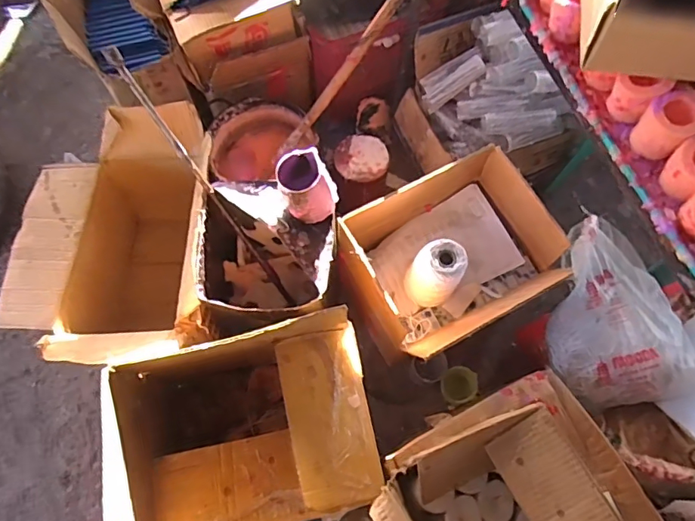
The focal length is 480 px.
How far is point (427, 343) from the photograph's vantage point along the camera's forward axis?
2.785 feet

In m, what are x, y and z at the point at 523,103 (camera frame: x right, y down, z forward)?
(0.376, -0.338, 1.039)

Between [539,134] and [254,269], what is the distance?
2.269ft

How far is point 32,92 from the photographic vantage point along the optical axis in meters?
1.38

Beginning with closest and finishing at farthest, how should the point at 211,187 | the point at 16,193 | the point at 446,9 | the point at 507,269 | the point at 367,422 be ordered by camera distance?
the point at 367,422
the point at 211,187
the point at 507,269
the point at 446,9
the point at 16,193

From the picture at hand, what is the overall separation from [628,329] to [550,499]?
0.38 m

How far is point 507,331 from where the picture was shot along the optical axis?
1.11 m

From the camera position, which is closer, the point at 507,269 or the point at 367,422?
the point at 367,422

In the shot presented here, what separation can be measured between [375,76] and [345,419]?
0.85 m

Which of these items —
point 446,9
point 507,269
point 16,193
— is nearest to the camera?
point 507,269

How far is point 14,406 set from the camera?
105.3cm

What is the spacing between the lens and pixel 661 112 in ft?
1.46

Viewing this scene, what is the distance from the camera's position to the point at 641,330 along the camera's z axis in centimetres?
83.6

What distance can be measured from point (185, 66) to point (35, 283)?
23.02 inches

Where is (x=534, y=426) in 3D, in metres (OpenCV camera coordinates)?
(0.241, 0.214, 0.626)

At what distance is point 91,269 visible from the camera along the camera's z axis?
985mm

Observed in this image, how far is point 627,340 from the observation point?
2.747 ft

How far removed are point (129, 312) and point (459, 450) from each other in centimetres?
74.8

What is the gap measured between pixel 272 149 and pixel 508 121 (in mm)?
547

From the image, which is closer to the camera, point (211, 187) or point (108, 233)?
point (211, 187)

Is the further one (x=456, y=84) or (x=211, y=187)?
(x=456, y=84)

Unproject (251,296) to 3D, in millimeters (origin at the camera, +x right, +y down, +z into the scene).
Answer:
(-195, 73, 990)

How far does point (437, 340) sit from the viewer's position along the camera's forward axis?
2.732 feet
